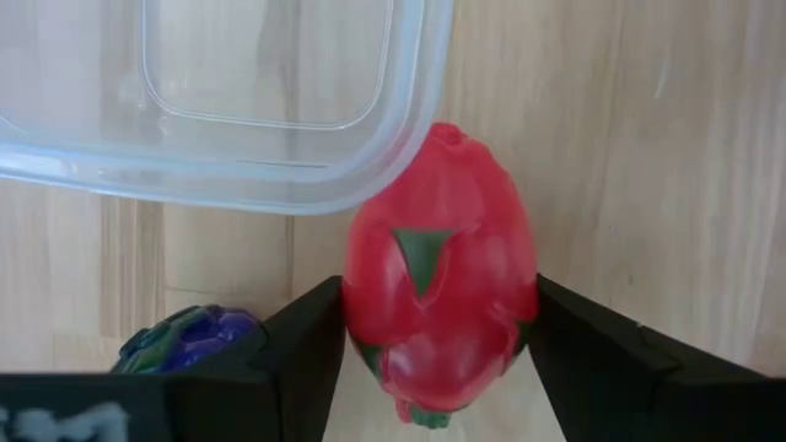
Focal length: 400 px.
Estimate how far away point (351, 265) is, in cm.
9.2
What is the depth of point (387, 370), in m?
0.09
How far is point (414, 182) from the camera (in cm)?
8.9
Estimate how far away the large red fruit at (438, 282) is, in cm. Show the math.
True size: about 5.2 cm
Endpoints: (366, 364), (517, 194)
Size in the image = sqrt((517 - 366)^2 + (364 - 194)^2) = 227 px
Distance = focal length * true size / size in the image = 400 * 5.2 / 227 = 9.2 cm
